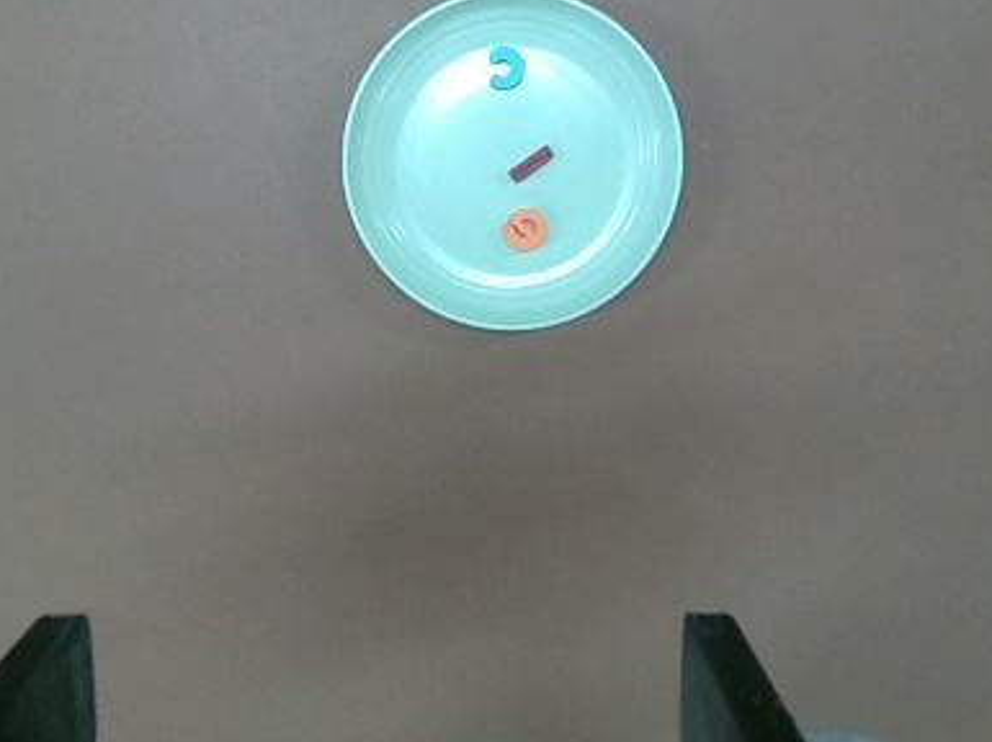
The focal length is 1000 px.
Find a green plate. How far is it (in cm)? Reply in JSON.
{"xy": [436, 137], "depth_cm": 59.5}
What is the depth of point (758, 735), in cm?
11.5
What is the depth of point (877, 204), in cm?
60.6
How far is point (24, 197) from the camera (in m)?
0.606
